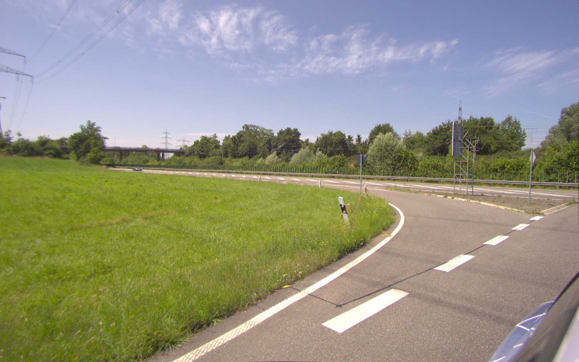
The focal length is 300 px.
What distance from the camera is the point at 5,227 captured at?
28.9 ft

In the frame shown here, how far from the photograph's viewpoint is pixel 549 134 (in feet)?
185

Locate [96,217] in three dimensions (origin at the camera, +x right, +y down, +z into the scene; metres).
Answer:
(-6.63, 1.36, 10.51)

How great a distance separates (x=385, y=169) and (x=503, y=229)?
130 ft

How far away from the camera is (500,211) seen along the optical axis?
1333 cm

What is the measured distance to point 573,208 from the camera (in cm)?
1552

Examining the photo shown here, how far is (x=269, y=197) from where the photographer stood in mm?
21090

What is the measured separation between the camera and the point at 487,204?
52.6 feet

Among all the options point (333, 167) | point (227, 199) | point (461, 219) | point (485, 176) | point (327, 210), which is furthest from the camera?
point (333, 167)

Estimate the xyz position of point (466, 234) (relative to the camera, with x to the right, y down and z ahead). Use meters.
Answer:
(4.91, 1.49, 8.12)

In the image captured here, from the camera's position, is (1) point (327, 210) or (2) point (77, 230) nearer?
(2) point (77, 230)

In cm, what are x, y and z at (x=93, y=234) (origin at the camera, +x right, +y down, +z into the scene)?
(-534, 151, 832)

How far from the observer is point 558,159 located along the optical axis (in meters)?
33.7

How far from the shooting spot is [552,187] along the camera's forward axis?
3154 centimetres

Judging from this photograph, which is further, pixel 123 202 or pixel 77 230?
pixel 123 202

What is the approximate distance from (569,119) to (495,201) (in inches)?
2522

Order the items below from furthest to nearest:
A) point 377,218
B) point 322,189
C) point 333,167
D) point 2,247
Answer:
point 333,167, point 322,189, point 377,218, point 2,247

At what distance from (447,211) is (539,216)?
3.19 meters

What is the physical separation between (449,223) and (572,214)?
7157 mm

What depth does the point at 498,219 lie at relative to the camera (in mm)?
10865

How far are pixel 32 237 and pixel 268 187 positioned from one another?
80.1 feet

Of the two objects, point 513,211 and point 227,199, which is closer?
point 513,211

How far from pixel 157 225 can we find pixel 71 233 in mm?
2339
